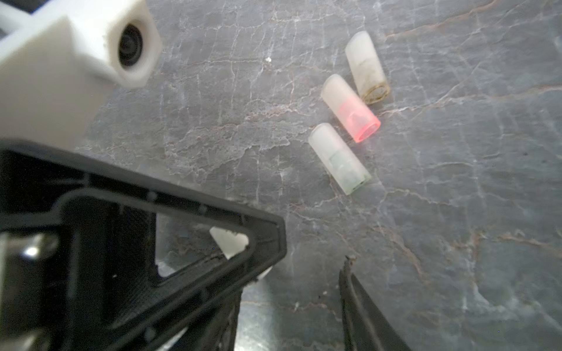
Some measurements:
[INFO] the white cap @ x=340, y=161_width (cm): 1.5
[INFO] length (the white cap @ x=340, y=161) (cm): 3.6
